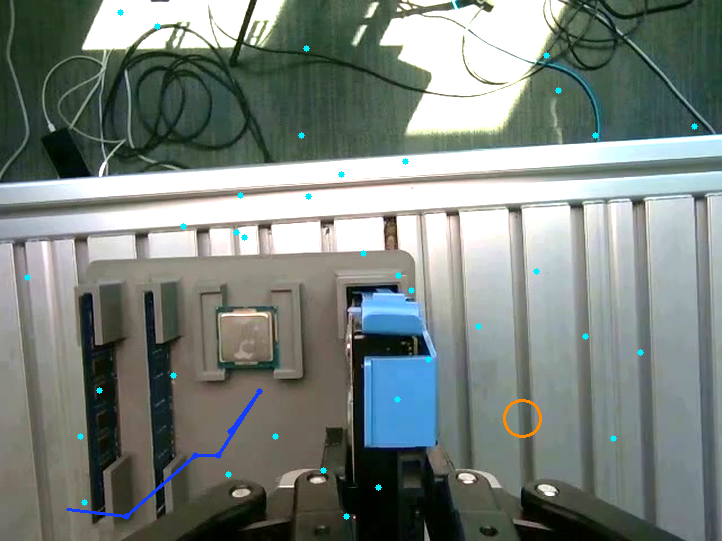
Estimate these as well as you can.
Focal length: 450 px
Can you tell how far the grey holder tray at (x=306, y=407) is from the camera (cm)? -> 28.1
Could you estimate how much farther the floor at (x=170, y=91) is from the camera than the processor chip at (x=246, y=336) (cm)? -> 84.2
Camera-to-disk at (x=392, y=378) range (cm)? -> 12.6
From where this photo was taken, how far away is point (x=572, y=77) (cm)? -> 109.0
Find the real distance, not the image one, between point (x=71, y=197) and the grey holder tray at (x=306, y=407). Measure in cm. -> 20.1
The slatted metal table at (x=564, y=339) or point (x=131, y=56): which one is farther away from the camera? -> point (x=131, y=56)
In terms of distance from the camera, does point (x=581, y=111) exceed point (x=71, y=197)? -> yes
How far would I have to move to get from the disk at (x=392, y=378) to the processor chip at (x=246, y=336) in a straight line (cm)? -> 16.0
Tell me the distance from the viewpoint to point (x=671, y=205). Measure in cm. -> 28.3
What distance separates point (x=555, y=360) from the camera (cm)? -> 28.8
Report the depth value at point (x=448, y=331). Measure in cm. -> 28.8
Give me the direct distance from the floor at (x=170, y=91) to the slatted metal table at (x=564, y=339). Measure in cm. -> 113.9
